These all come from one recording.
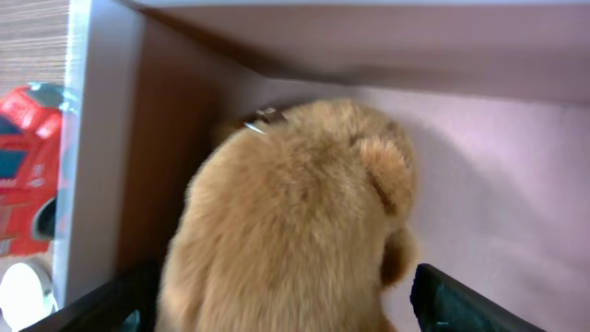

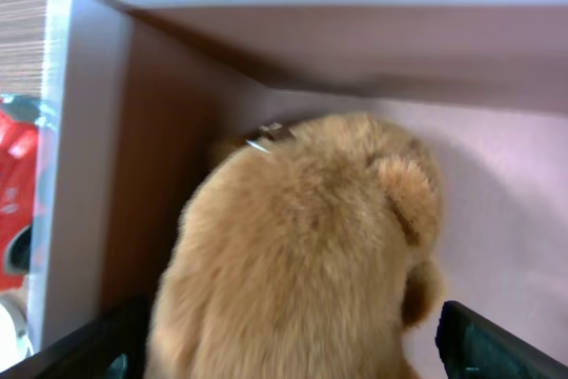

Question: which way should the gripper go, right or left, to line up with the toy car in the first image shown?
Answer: Left.

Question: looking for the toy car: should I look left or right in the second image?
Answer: Left.

